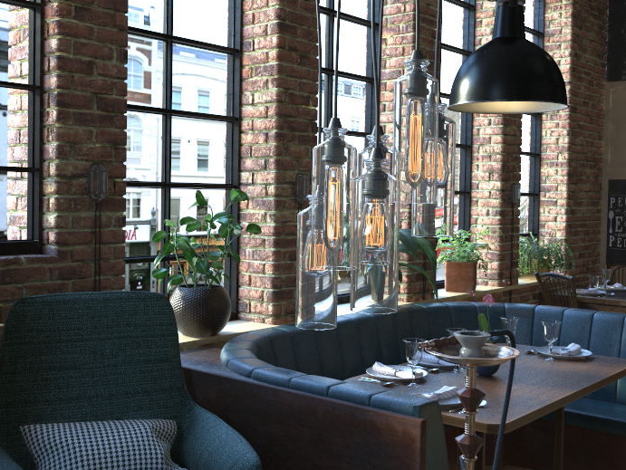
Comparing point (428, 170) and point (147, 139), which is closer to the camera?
point (428, 170)

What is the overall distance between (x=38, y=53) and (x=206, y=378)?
1.38m

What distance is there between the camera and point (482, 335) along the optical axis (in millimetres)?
1437

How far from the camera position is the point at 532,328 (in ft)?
15.5

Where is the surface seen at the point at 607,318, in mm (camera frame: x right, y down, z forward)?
(1635, 462, 4490)

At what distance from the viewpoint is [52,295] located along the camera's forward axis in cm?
278

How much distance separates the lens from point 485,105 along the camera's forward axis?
383 cm

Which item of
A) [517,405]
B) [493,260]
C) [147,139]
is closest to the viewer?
[517,405]

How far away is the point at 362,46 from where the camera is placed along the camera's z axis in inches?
192

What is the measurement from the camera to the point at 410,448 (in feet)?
7.98

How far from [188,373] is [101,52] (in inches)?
50.6

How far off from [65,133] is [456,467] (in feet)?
8.56

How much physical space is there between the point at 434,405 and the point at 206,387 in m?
0.92

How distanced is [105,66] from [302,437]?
5.22ft

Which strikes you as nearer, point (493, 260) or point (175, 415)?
point (175, 415)

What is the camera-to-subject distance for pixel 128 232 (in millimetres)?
3561

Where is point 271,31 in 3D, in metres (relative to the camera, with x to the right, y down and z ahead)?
(-0.21, -1.00, 3.88)

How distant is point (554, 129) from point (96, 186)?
478 cm

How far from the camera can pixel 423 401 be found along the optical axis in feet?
8.19

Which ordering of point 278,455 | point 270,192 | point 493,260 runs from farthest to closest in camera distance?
point 493,260 → point 270,192 → point 278,455

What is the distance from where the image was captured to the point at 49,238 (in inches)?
118

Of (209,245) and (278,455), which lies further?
(209,245)

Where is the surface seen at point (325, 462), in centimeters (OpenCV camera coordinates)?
(4, 75, 264)
